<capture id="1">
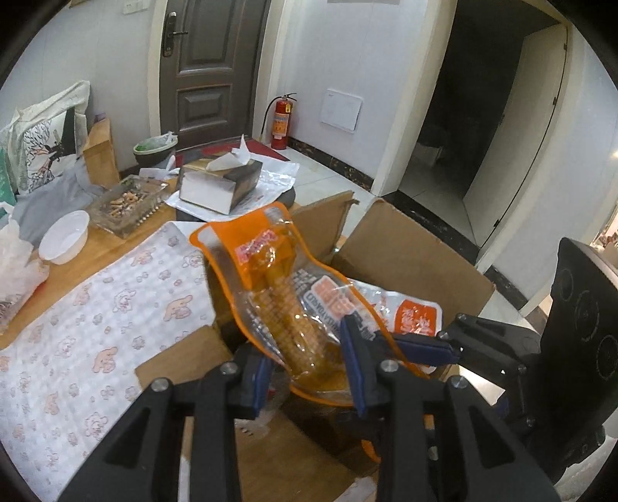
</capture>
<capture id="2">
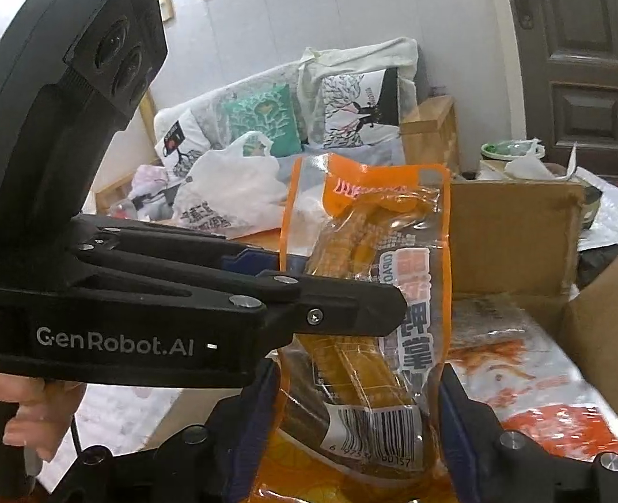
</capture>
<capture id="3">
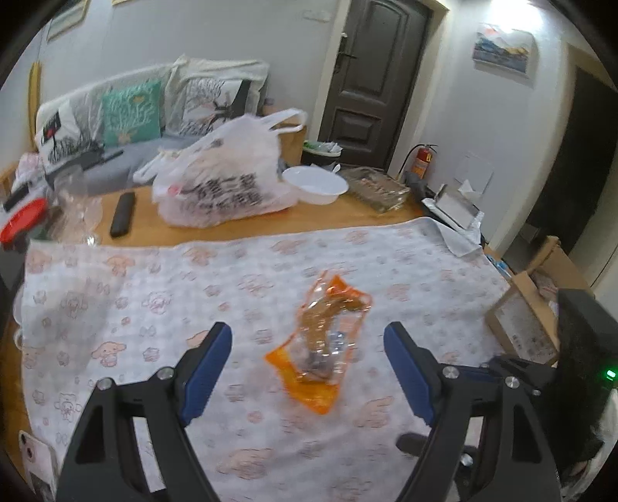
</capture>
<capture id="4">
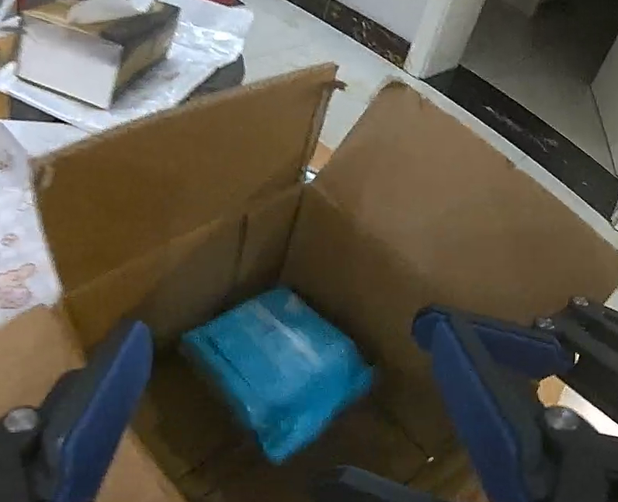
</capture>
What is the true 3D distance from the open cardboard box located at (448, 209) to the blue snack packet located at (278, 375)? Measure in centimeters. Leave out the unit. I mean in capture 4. 11.5
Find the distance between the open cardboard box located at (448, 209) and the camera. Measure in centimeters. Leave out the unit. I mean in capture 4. 21.7
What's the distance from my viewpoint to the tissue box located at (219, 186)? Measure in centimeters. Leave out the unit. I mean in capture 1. 33.6
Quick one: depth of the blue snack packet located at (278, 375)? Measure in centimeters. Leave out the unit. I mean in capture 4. 23.0
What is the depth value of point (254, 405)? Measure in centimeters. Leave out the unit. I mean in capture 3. 18.8
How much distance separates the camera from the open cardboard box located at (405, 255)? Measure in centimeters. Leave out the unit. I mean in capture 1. 20.8
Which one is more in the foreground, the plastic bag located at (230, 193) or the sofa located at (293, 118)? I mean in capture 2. plastic bag
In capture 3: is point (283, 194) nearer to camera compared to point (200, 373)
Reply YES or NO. NO
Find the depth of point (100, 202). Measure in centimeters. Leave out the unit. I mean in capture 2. 189.1
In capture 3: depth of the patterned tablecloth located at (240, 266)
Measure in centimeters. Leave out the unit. 31.3
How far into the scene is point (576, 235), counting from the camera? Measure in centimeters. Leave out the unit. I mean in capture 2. 14.3
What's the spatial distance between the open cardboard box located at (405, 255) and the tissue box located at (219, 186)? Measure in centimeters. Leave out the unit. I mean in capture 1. 28.4
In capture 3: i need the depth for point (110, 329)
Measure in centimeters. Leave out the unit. 19.8
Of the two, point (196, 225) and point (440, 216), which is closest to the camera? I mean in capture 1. point (196, 225)
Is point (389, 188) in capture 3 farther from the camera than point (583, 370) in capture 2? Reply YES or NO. YES
